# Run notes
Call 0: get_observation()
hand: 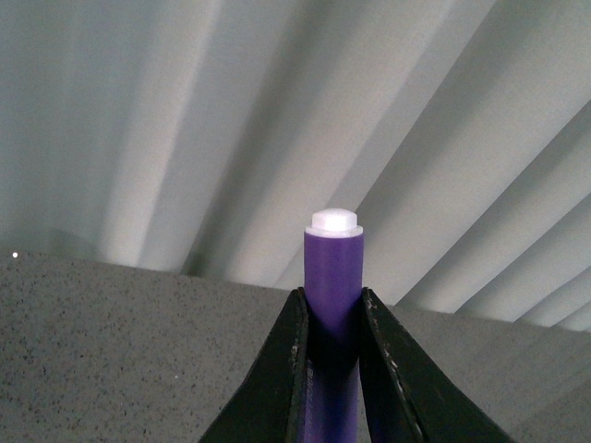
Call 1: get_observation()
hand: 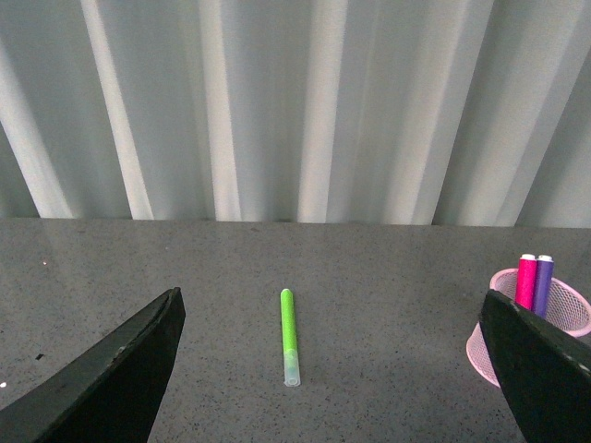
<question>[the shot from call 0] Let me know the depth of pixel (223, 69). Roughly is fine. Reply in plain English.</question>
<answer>It's about 27 cm away.</answer>
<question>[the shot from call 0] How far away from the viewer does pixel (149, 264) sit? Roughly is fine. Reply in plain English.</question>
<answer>About 38 cm from the camera.</answer>
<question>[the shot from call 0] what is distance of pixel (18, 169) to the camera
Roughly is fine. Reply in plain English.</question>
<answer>Pixel (18, 169) sits about 31 cm away.</answer>
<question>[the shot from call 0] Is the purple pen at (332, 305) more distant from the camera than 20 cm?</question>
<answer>No</answer>
